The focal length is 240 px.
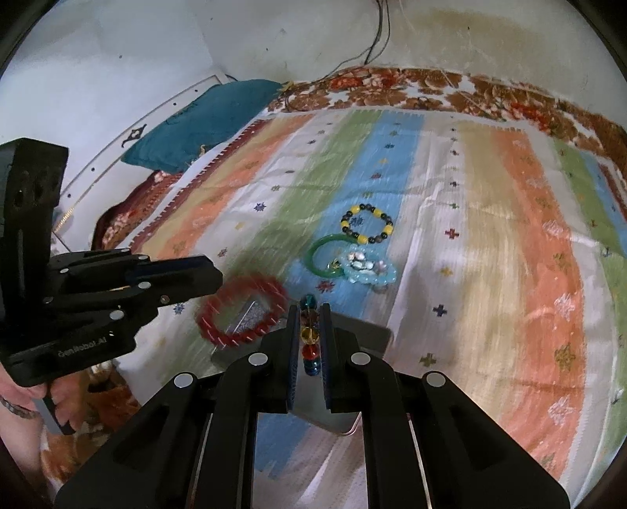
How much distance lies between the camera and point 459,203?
0.313 m

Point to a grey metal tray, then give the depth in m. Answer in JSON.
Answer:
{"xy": [370, 336], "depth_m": 0.180}

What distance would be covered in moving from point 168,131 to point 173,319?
2.540 ft

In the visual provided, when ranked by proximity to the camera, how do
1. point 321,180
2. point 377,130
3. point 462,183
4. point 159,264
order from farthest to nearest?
point 377,130, point 321,180, point 462,183, point 159,264

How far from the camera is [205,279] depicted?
0.428 ft

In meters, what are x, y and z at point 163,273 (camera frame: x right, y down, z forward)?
(-0.083, 0.010, 0.115)

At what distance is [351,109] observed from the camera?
651 mm

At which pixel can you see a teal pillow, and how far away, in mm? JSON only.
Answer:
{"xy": [204, 117], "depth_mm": 719}

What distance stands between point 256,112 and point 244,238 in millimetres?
707

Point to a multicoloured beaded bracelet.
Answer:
(309, 340)

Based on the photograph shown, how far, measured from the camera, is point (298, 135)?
59.9cm

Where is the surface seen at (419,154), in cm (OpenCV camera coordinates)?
(21.2, -20.4, 41.9)

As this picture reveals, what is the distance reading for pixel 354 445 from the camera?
167 millimetres

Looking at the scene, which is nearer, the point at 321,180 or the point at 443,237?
the point at 443,237

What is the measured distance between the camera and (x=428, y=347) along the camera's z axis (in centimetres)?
21.2

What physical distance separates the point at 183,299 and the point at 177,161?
30.07 inches

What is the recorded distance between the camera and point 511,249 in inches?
9.53

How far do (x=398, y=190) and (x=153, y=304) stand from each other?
369mm

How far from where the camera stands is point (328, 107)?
71.1cm

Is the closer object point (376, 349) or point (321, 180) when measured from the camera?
point (376, 349)
